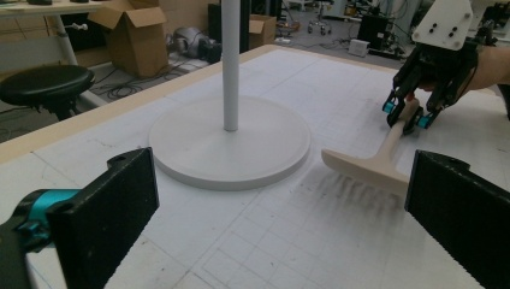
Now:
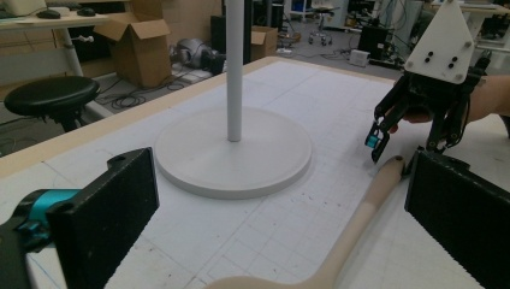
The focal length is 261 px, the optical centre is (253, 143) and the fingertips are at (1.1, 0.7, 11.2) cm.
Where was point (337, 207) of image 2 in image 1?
[337, 199]
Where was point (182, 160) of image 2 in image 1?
[176, 151]
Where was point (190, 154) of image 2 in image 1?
[185, 144]
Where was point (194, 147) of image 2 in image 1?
[189, 137]
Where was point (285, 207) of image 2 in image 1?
[283, 199]
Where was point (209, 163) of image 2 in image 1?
[205, 153]
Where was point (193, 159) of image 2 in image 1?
[188, 149]
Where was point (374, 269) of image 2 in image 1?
[375, 262]
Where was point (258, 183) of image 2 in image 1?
[255, 174]
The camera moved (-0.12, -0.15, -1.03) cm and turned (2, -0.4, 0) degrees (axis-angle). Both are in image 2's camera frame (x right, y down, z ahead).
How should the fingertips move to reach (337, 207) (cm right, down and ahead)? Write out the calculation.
Same point in image 1: (337, 199)
Lens distortion: small
With the camera's turn undone = (337, 199) rotated by (-2, 0.4, 0) degrees = (340, 209)
Disparity in x = 340 - 337 = 3 px, too small to triangulate
Depth by eye ~ 26.9 cm
Right of the camera = (x - centre x) * depth / focal length = (337 - 253) * 26.9 / 261 = 8.7 cm
Down from the camera = (y - centre y) * depth / focal length = (207 - 143) * 26.9 / 261 = 6.6 cm
From the fingertips = (right, down, depth) - fingertips = (8.7, 6.6, 26.9) - (1.1, 0.7, 11.2) = (7.6, 5.9, 15.7) cm
Between the fingers? no
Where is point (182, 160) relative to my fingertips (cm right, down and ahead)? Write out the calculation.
Same point in image 1: (176, 151)
Lens distortion: small
With the camera's turn undone = (176, 151) rotated by (-2, 0.4, 0) degrees = (178, 160)
Disparity in x = 178 - 182 = -4 px, too small to triangulate
Depth by eye ~ 30.7 cm
Right of the camera = (x - centre x) * depth / focal length = (182 - 253) * 30.7 / 261 = -8.4 cm
Down from the camera = (y - centre y) * depth / focal length = (160 - 143) * 30.7 / 261 = 2.0 cm
From the fingertips = (right, down, depth) - fingertips = (-8.4, 2.0, 30.7) - (1.1, 0.7, 11.2) = (-9.5, 1.3, 19.5) cm
Between the fingers? no
